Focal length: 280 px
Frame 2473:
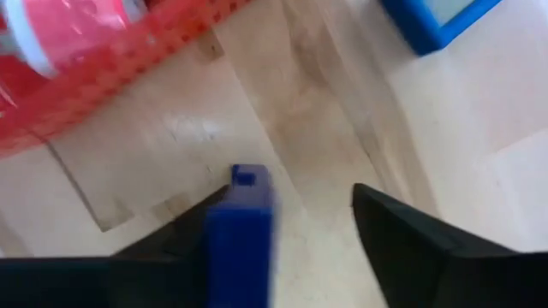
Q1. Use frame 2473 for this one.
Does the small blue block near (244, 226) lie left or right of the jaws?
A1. left

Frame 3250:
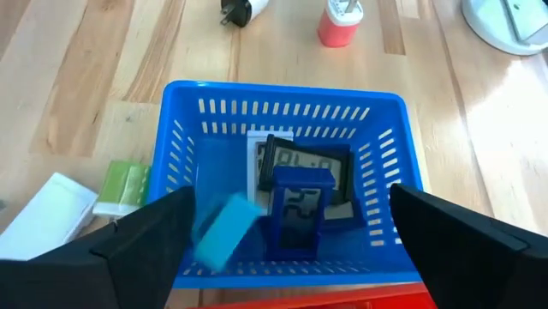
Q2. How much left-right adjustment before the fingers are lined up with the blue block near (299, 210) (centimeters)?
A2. 0.6 right

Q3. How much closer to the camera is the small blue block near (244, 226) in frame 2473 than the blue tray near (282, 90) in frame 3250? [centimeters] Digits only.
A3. 11.3

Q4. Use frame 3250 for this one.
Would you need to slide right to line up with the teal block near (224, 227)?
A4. No.

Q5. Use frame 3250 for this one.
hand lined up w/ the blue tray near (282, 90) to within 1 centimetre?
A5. No.

